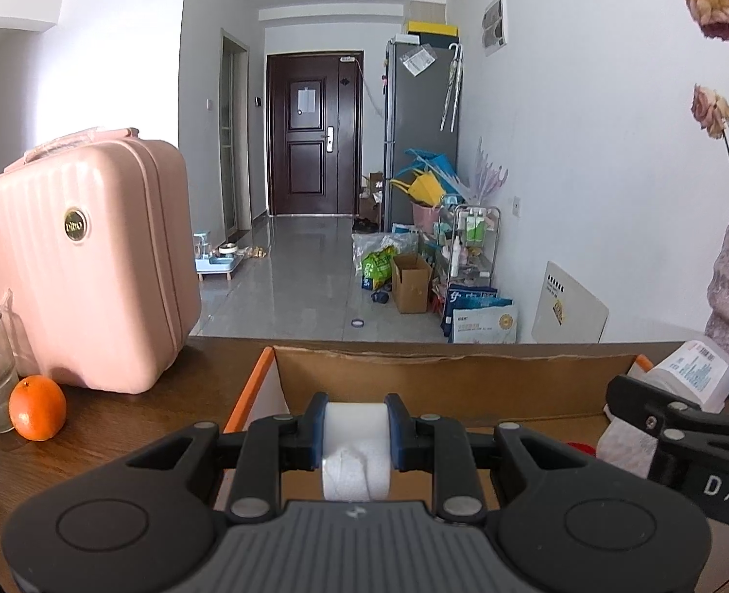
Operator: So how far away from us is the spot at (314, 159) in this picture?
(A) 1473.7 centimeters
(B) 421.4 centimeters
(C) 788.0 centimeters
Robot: B
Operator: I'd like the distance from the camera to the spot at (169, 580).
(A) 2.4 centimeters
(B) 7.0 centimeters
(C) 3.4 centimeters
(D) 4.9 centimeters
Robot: C
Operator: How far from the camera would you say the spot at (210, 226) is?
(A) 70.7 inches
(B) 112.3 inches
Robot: B
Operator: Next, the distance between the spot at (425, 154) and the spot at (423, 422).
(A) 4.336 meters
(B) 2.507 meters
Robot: B
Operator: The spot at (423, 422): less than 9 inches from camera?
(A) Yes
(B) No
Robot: A
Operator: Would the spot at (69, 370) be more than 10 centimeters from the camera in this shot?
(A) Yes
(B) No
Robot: A
